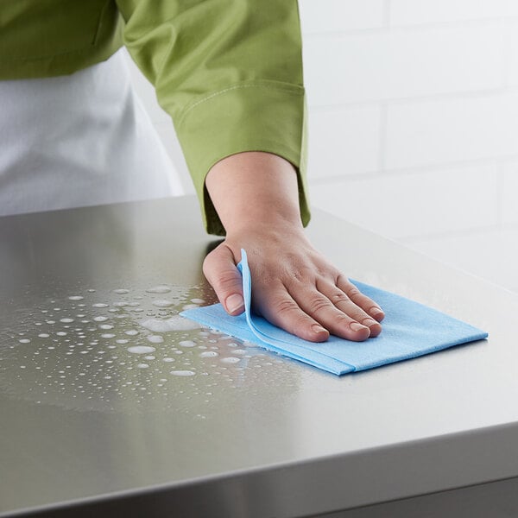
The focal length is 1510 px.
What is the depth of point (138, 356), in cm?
129.9
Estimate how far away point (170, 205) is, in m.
1.834
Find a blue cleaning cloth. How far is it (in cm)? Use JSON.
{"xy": [337, 351], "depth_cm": 131.3}
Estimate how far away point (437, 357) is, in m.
1.303
